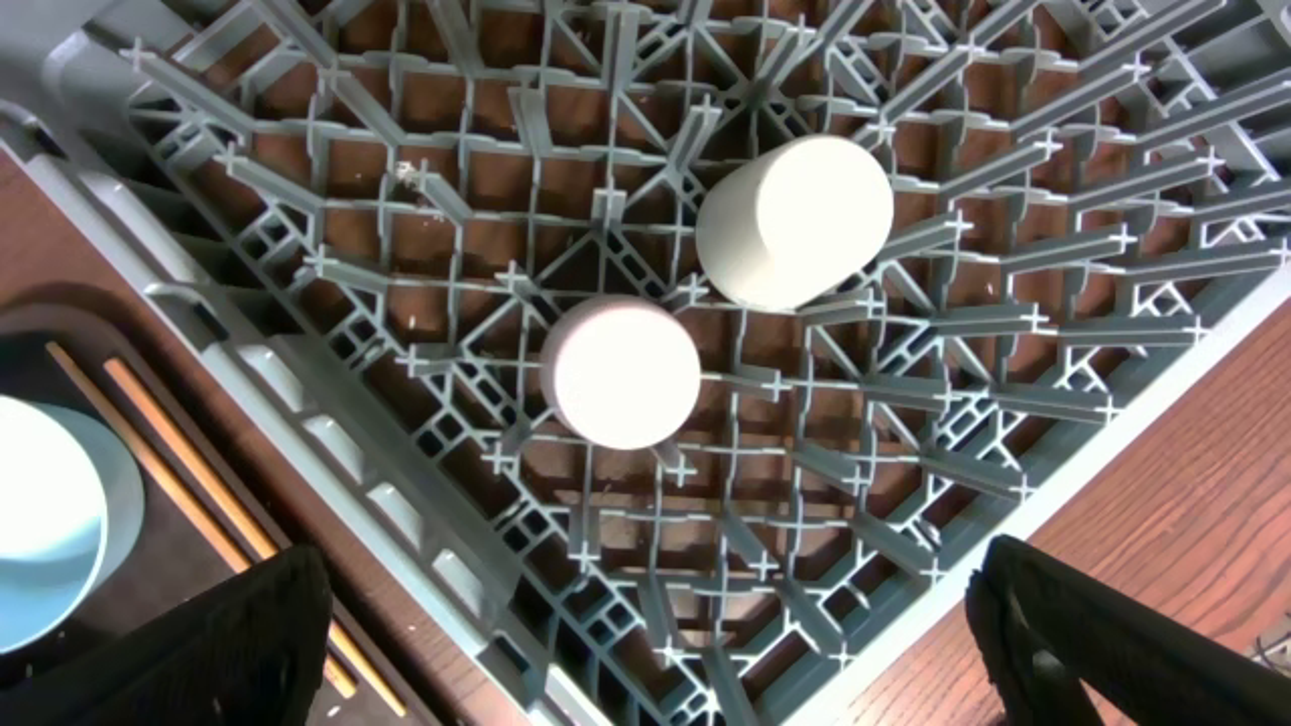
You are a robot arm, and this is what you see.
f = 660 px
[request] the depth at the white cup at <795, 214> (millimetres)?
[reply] 258 millimetres
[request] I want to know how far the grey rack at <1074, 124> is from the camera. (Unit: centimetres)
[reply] 35.8 centimetres
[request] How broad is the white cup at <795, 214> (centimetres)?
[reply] 6.1 centimetres
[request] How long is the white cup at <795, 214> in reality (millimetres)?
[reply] 90 millimetres
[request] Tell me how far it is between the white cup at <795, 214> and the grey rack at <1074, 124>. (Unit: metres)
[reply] 0.217 metres
